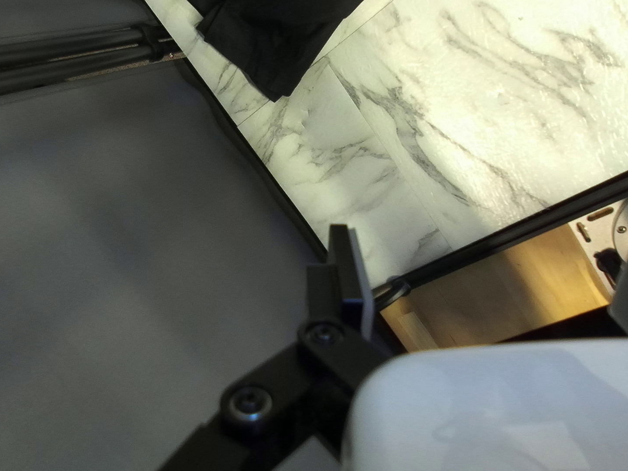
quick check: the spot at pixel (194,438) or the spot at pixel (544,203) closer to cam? The spot at pixel (194,438).
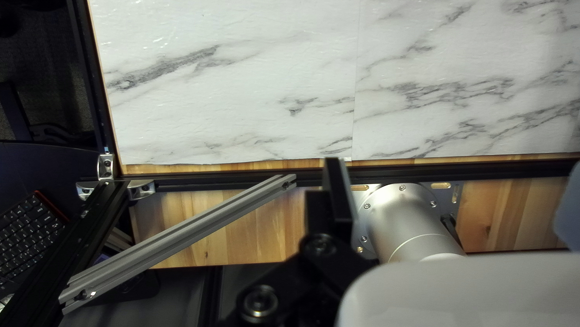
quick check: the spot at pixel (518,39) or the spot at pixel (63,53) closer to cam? The spot at pixel (518,39).
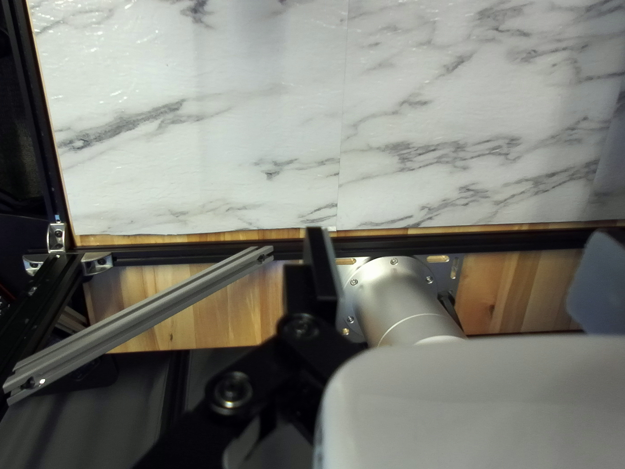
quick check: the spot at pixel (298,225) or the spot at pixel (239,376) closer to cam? The spot at pixel (239,376).
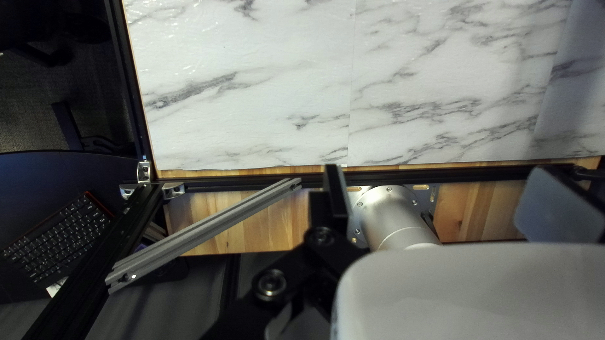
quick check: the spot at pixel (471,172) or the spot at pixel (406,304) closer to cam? The spot at pixel (406,304).
